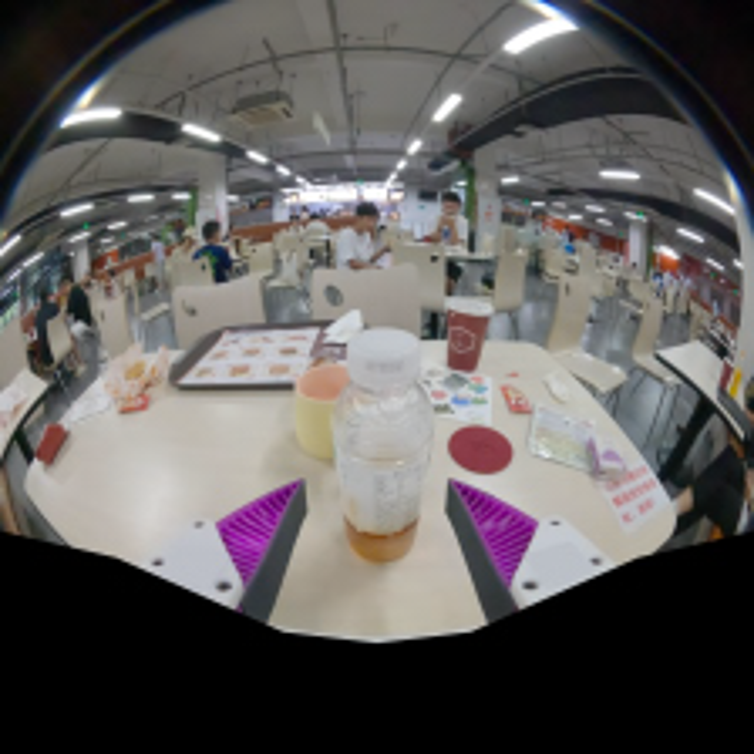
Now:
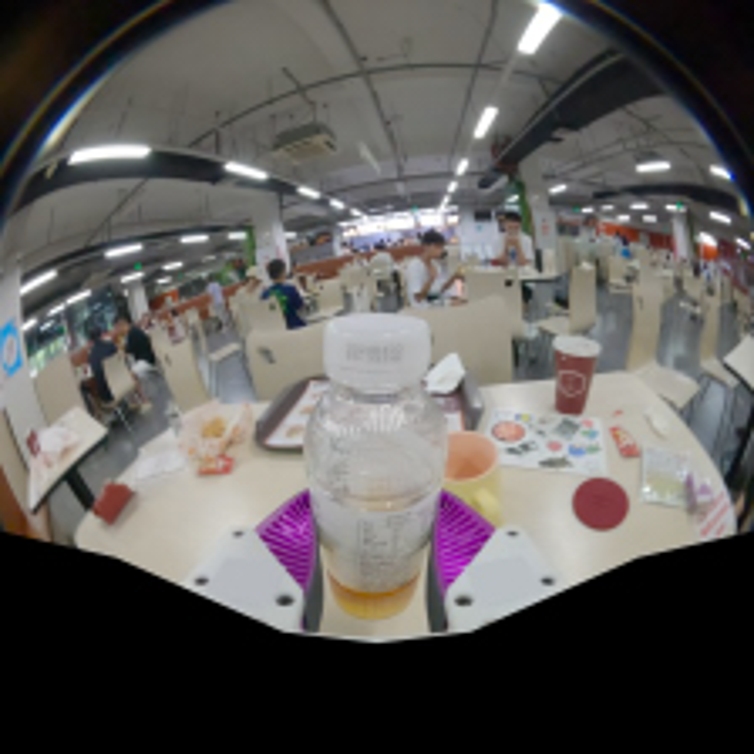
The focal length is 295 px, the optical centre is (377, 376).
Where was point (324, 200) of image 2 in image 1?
[271, 166]
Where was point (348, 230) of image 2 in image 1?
[290, 197]
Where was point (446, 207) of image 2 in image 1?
[391, 183]
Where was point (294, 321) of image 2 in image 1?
[220, 280]
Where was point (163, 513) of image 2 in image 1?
[90, 448]
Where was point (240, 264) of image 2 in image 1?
[179, 224]
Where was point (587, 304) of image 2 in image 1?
[512, 286]
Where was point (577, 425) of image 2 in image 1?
[466, 380]
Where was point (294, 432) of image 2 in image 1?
[204, 373]
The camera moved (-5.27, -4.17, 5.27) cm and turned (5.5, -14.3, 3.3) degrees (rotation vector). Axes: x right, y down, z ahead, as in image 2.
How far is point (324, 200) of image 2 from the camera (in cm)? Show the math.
In image 1: (271, 166)
Lens distortion: too large to triangulate
Depth ≈ 675.6 cm
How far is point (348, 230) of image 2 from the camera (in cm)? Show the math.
In image 1: (290, 197)
Lens distortion: too large to triangulate
Depth ≈ 736.0 cm
